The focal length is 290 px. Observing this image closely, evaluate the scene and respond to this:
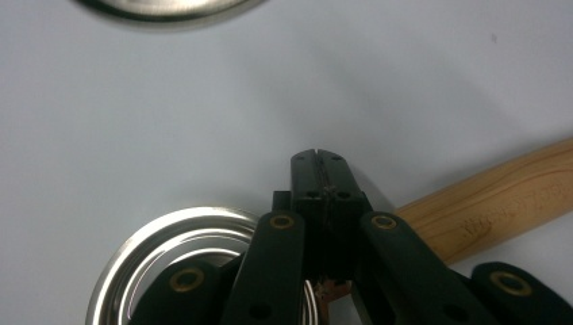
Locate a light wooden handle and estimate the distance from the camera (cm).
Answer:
[497, 203], 8.5 cm

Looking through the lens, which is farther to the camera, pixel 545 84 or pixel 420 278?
pixel 545 84

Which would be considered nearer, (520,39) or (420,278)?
(420,278)

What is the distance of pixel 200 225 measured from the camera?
9.0 cm

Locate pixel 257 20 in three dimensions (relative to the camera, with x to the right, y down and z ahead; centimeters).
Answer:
(-1.3, -6.4, 13.4)

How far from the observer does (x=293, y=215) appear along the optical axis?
2.96 inches

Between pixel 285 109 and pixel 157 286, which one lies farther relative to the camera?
pixel 285 109

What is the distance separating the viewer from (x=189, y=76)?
0.421 ft

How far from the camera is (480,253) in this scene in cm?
8.6

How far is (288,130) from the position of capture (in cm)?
12.0

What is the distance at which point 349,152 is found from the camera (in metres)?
0.116

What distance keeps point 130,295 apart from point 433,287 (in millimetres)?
83

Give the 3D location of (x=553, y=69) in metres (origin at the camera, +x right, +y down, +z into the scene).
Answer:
(0.111, -0.038, 0.122)

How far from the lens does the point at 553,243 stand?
0.342 feet

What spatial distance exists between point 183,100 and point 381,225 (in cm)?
9.6

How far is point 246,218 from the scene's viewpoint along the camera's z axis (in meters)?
0.091

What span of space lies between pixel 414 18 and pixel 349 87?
4.6 cm

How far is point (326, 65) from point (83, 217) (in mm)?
117
